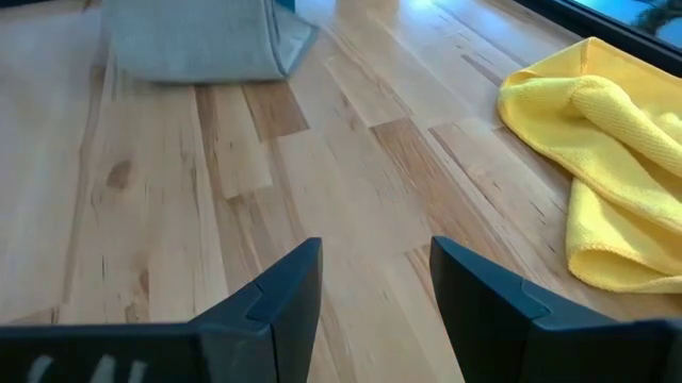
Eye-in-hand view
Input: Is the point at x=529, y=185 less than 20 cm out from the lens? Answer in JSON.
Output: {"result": false}
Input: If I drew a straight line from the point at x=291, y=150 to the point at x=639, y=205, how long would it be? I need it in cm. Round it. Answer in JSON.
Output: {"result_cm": 23}
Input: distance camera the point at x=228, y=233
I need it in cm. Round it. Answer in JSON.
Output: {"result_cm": 22}
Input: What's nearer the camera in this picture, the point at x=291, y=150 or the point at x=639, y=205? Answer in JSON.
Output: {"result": "point at x=639, y=205"}
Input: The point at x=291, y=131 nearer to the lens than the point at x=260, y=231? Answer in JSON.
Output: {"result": false}
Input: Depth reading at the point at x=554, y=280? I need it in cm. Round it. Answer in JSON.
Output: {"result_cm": 19}
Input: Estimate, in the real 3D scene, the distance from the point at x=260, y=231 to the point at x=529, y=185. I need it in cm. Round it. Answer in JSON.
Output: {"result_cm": 19}
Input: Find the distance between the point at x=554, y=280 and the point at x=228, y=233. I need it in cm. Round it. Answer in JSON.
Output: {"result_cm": 20}
